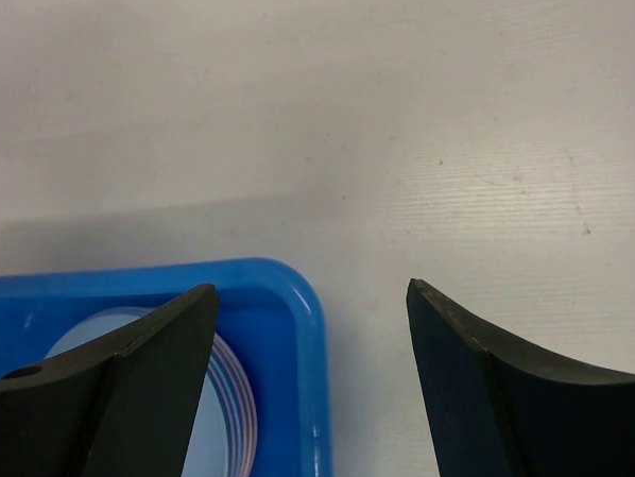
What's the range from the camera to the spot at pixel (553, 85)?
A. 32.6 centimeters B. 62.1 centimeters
A
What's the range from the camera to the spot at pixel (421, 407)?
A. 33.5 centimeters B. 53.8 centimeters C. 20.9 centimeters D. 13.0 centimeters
A
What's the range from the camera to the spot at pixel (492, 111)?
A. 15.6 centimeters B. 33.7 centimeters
B
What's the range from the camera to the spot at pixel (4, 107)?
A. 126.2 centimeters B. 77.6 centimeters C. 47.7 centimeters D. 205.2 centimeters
C
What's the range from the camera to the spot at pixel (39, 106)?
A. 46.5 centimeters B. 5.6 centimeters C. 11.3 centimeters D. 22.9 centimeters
A
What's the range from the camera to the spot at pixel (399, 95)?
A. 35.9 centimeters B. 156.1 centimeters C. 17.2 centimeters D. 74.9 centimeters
A
